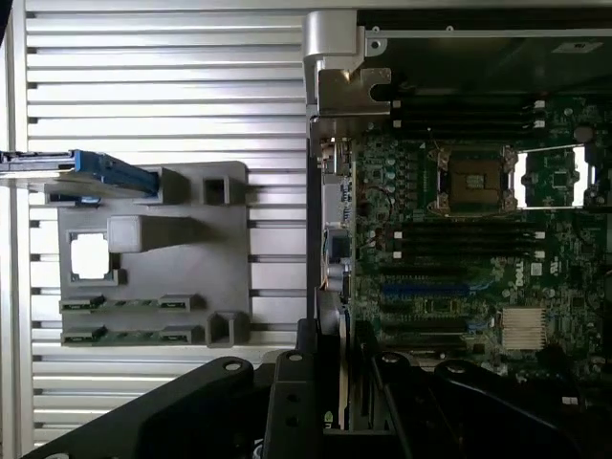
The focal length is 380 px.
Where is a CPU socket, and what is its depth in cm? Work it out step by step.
Pixel: (474, 185)
Edges: (437, 181), (510, 181)
Span in pixels = 510 - 437 = 73 px
Actual span ~ 7.6 cm
Distance = focal length * actual span / span in pixels = 380 * 7.6 / 73 = 39.6 cm
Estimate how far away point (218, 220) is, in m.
0.423
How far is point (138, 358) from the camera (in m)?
0.435
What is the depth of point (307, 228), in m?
0.412
